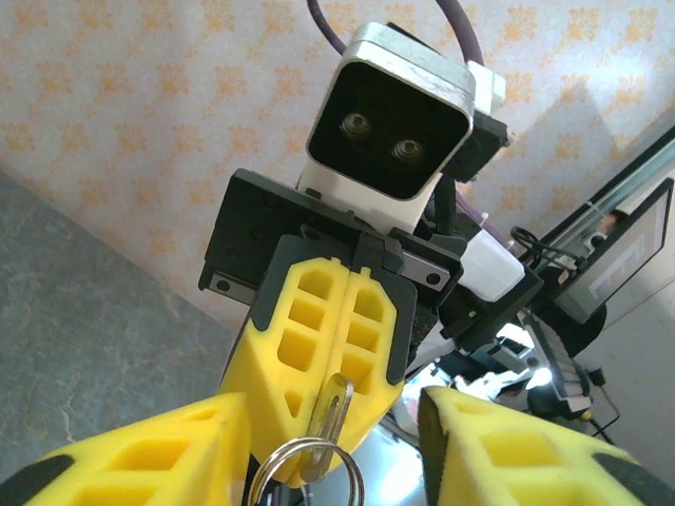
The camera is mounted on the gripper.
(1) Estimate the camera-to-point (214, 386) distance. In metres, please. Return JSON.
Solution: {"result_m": 0.643}
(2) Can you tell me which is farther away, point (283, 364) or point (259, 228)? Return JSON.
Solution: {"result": "point (259, 228)"}
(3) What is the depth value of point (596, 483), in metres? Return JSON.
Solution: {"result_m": 0.055}
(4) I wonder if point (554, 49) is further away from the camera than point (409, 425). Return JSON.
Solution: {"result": false}
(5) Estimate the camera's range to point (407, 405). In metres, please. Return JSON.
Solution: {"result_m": 0.974}
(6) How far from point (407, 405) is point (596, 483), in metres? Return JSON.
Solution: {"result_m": 0.985}
